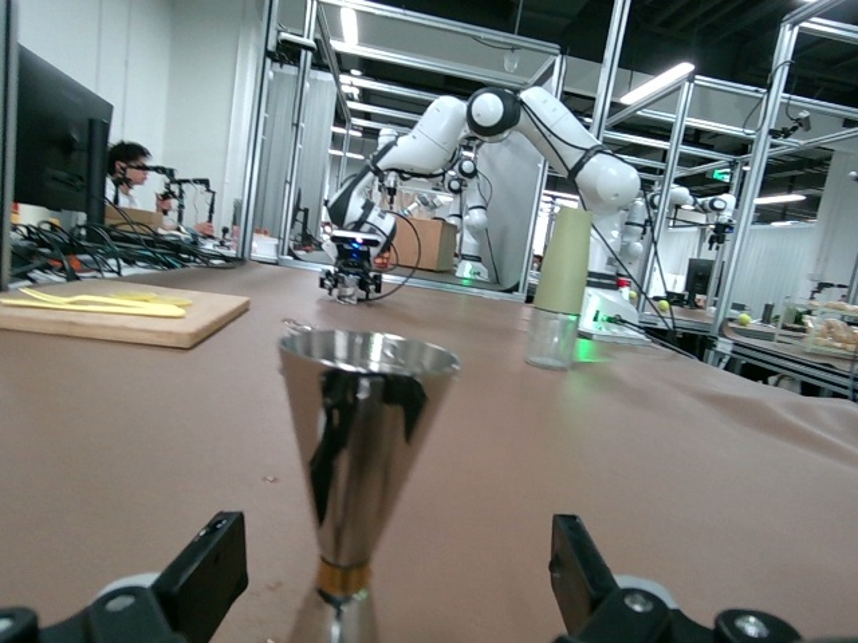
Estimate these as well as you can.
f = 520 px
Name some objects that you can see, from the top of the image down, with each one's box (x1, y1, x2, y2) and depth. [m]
black computer monitor: [13, 46, 113, 224]; 1.221 m
wooden cutting board: [0, 279, 249, 348]; 0.677 m
yellow plastic fork: [3, 288, 185, 317]; 0.594 m
clear glass: [526, 308, 579, 370]; 0.757 m
silver metal jigger: [280, 330, 458, 643]; 0.112 m

